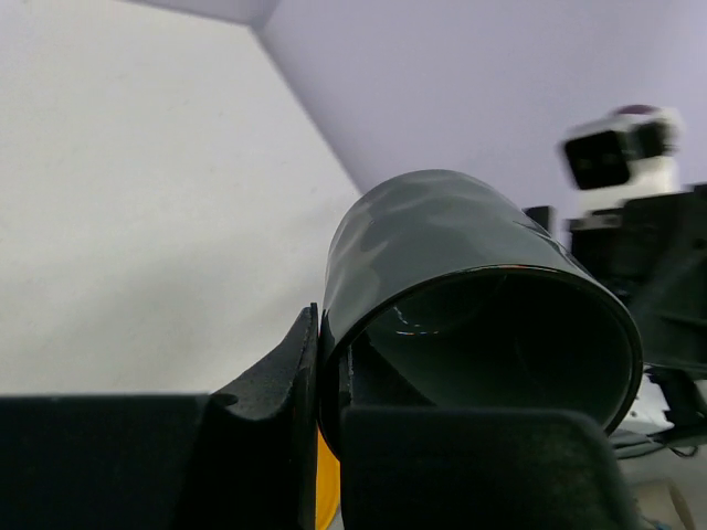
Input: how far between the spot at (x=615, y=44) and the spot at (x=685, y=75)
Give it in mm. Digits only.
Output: 97
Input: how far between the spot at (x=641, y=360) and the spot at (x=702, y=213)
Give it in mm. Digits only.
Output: 154
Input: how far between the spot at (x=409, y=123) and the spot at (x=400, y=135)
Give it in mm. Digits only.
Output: 27
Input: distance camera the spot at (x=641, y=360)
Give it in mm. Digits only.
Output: 119
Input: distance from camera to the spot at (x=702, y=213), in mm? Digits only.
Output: 222
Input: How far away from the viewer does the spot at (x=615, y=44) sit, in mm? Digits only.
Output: 590
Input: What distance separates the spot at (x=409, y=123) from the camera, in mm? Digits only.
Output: 772
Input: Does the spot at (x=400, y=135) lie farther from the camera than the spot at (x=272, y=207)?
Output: Yes
